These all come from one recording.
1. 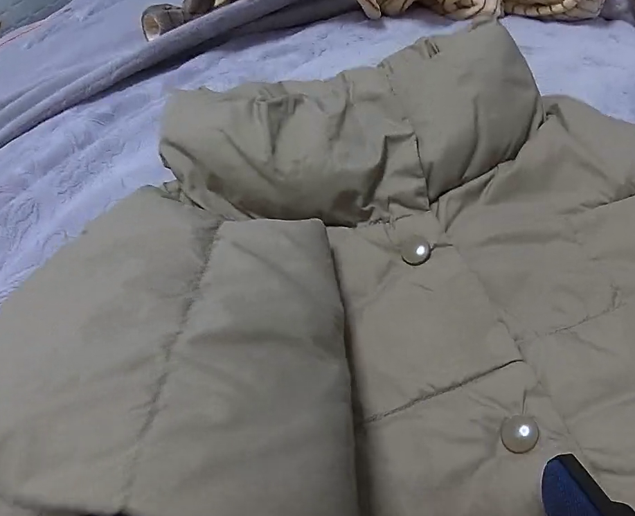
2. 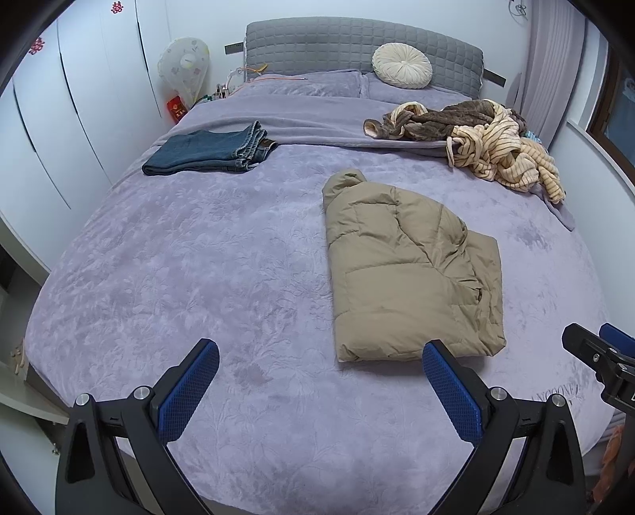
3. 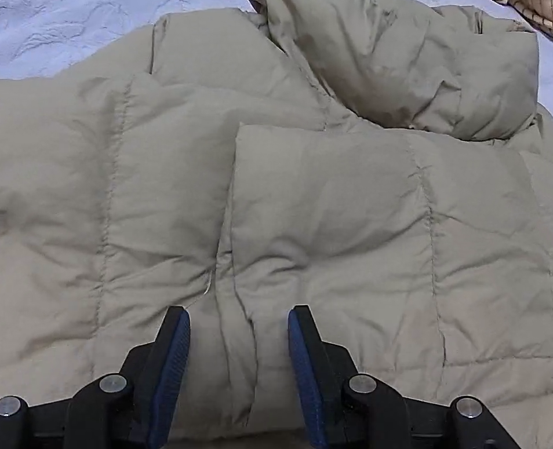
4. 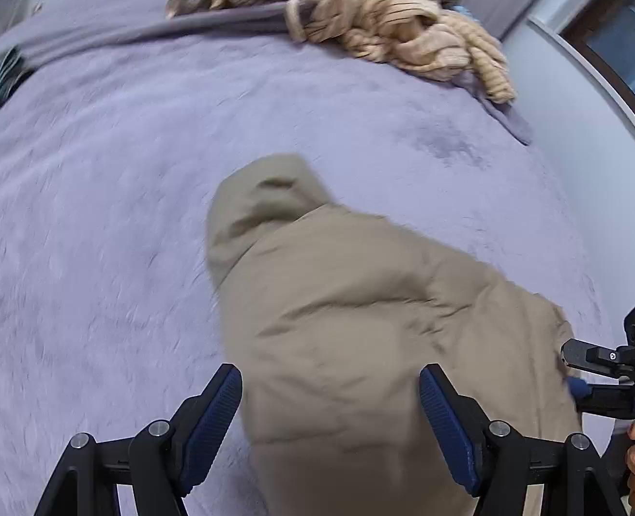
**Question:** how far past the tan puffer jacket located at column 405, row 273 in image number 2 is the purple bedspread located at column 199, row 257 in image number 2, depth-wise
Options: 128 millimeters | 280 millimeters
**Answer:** 128 millimeters

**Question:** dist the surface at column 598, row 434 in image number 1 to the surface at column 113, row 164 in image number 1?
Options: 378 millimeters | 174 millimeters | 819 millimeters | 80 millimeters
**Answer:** 378 millimeters

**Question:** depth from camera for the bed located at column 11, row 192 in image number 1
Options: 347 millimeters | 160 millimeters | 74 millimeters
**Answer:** 347 millimeters

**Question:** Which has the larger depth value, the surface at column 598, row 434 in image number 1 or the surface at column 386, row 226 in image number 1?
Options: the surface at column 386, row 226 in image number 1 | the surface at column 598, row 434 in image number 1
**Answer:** the surface at column 386, row 226 in image number 1

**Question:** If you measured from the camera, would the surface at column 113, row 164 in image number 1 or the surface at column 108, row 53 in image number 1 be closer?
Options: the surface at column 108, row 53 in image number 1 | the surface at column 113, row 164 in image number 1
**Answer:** the surface at column 113, row 164 in image number 1

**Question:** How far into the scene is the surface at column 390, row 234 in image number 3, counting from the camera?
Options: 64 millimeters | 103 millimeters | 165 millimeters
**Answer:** 165 millimeters

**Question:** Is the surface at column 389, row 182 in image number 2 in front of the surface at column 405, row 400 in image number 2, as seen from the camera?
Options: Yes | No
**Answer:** No

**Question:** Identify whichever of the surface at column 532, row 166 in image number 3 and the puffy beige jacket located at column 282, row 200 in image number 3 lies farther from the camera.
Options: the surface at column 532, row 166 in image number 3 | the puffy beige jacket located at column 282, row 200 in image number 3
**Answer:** the surface at column 532, row 166 in image number 3

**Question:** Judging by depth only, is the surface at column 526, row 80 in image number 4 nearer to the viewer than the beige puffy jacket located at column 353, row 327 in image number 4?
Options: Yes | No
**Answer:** No

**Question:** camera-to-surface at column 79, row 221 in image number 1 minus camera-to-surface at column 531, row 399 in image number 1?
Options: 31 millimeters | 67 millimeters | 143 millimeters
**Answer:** 143 millimeters

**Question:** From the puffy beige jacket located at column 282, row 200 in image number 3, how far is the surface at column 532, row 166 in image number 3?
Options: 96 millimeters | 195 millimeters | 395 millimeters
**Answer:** 195 millimeters

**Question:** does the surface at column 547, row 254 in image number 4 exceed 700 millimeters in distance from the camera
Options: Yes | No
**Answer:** No

